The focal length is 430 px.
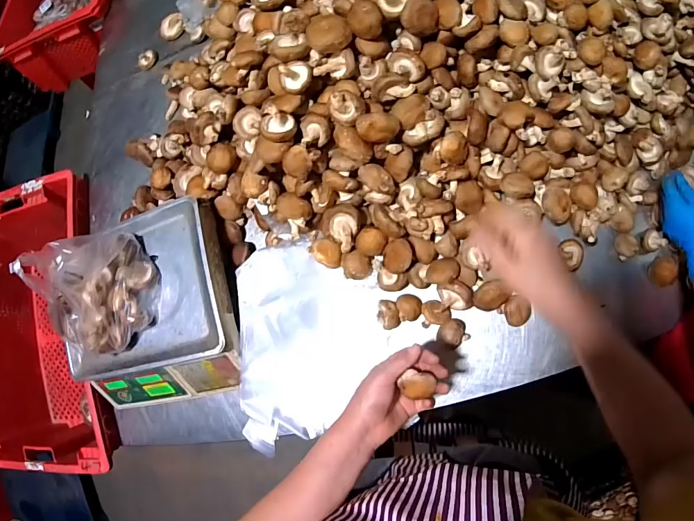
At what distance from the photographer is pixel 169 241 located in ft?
2.108

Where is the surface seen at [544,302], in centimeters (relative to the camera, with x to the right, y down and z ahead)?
(19.4, 4.4, 38.9)

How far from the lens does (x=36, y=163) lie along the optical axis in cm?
170.3

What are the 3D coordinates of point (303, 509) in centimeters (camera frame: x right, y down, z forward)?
(-5.0, 26.8, 40.2)

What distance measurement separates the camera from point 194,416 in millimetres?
695

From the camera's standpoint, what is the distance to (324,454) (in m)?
0.438

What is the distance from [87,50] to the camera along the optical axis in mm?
981

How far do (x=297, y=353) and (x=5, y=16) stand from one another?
130.4 cm

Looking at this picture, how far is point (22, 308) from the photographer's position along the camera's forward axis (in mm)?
1470

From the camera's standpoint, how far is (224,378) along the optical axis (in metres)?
0.655

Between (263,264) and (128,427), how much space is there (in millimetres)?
465

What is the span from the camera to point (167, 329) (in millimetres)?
622

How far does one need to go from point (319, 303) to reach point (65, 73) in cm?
118.6

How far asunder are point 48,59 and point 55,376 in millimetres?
941

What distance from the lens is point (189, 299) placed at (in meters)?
0.622

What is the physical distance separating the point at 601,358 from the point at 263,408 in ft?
1.623

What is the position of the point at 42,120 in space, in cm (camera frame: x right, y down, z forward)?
(-160.7, -68.7, 172.0)
